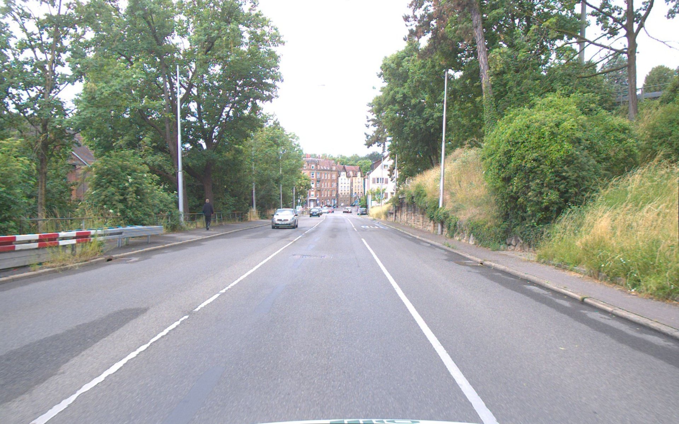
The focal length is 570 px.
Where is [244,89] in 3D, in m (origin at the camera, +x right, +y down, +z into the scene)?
(-7.09, -8.00, 40.26)

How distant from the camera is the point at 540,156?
61.9 ft

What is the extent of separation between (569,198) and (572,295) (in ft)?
27.9

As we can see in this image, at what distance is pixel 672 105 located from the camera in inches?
753

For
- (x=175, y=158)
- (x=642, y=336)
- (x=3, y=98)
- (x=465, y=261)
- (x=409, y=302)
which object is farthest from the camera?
(x=175, y=158)

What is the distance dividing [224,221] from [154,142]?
9598 millimetres

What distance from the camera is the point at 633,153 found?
65.1 ft

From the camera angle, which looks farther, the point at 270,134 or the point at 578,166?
the point at 270,134

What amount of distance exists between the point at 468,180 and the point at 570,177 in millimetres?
14189

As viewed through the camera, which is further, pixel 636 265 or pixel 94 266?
pixel 94 266

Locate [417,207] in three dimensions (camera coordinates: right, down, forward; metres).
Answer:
(5.16, -0.04, 40.77)

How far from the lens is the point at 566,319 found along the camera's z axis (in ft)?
26.9

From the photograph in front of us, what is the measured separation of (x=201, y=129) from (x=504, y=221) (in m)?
28.3

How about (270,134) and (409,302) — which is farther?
(270,134)

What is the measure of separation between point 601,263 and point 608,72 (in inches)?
597

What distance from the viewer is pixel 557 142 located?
1880cm

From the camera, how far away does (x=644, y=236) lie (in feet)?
36.4

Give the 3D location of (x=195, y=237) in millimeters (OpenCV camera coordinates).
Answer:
(-7192, 1329, 27412)

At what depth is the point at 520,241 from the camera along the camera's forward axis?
20.8 metres

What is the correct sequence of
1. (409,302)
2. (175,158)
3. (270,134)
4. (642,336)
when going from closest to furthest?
(642,336), (409,302), (175,158), (270,134)

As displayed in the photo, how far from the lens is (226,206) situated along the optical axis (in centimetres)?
4556

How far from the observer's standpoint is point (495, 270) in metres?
14.9

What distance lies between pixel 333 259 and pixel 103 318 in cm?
957
